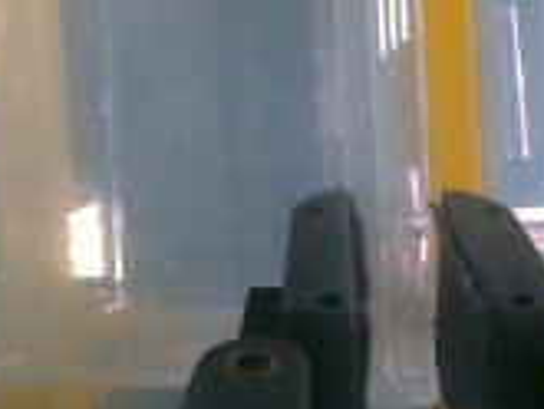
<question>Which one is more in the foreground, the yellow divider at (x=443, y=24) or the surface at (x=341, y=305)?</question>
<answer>It looks like the surface at (x=341, y=305) is nearer.</answer>
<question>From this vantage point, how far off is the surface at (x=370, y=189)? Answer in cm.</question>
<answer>Depth: 9.0 cm.</answer>
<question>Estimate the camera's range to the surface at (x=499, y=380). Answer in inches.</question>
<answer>2.8 in, roughly.</answer>
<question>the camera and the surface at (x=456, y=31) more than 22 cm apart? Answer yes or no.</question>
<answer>No</answer>
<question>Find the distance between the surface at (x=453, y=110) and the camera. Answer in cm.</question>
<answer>Around 15.2 cm.</answer>
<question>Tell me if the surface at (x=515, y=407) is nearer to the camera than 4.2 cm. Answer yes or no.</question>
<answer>No</answer>
